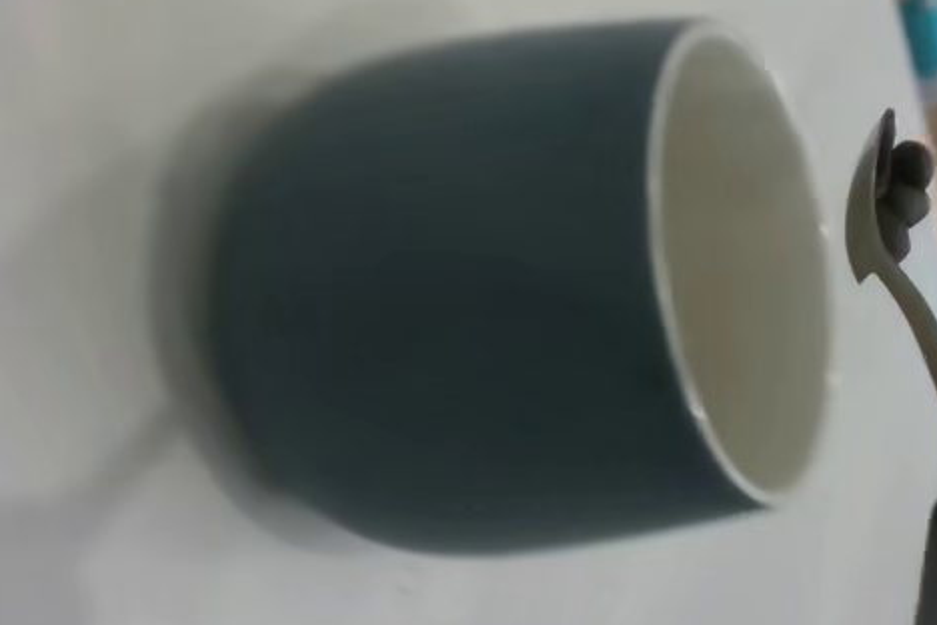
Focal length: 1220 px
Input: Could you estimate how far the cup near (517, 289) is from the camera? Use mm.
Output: Approx. 177 millimetres.
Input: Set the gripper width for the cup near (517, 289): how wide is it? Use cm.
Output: Approx. 11.4 centimetres.
